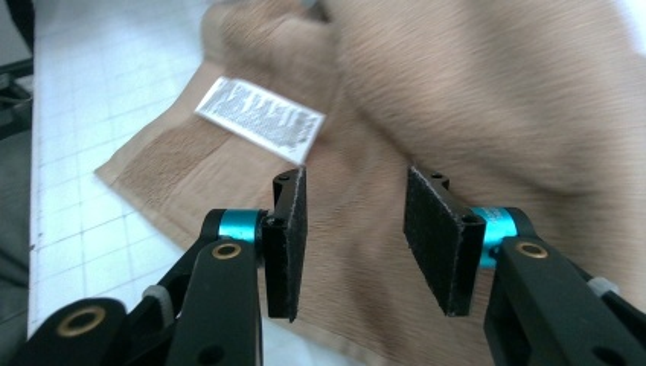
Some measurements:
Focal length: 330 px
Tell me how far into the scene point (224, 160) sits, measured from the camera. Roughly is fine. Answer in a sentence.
In camera coordinates, point (224, 160) has a depth of 20 cm.
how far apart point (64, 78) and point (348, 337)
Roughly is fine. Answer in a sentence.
The actual distance between point (64, 78) and point (348, 337) is close to 27 cm.
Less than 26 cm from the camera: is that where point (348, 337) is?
Yes.
